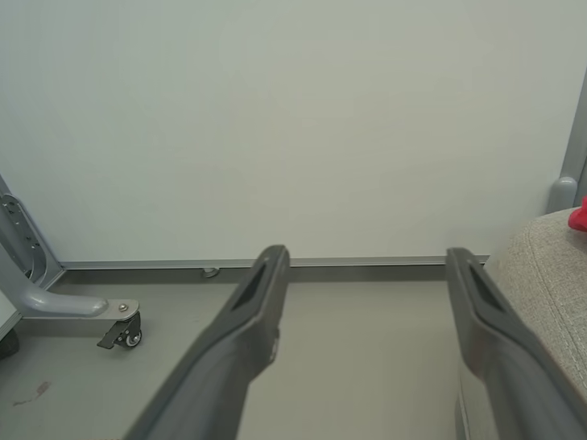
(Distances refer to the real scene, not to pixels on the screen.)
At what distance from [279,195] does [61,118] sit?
36.3 cm

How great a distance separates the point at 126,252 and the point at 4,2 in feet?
1.450

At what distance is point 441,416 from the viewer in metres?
0.537

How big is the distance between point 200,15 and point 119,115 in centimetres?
21.2

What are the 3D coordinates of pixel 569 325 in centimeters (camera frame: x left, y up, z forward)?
(-19.4, -7.5, 25.0)

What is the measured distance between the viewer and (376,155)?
0.620m

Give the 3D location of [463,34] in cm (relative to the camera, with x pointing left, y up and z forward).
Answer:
(-22.7, 24.9, 50.3)

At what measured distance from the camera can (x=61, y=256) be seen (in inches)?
34.04

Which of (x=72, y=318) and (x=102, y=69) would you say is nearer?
(x=102, y=69)

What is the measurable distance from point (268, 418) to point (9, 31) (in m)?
0.676

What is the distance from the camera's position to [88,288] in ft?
3.022

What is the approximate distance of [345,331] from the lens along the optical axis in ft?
2.292

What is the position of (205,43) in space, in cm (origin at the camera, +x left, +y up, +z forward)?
(12.0, 24.6, 57.5)

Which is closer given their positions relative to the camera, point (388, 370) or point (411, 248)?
point (388, 370)

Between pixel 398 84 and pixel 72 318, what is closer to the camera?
pixel 398 84

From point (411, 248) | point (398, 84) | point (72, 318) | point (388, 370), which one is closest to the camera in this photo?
point (398, 84)

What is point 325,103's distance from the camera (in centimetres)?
58.9

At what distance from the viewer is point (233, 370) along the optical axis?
78 mm

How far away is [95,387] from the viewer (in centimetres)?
69.8

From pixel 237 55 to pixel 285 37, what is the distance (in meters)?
0.074

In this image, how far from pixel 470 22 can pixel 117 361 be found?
2.564 ft

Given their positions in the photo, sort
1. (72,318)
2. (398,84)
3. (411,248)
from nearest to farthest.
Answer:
1. (398,84)
2. (411,248)
3. (72,318)

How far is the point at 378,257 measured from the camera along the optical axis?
0.731 metres
